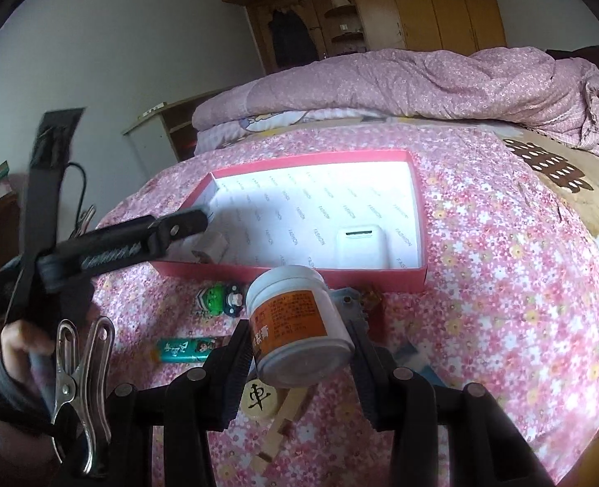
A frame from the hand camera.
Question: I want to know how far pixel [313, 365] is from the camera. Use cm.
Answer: 9.0 centimetres from the camera.

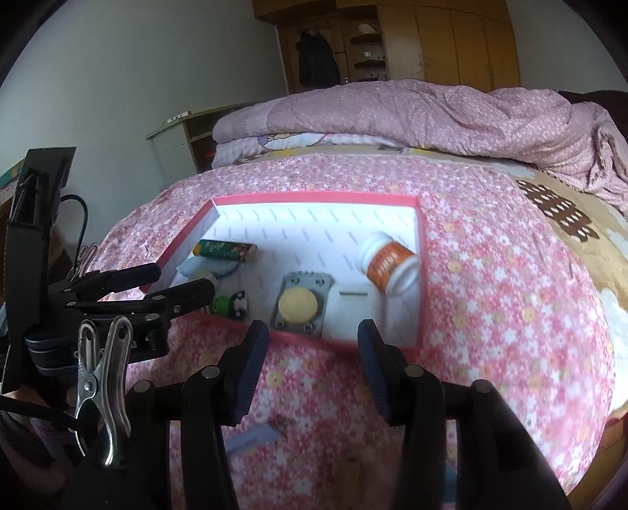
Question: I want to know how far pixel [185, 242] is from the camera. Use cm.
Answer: 28.5 centimetres from the camera.

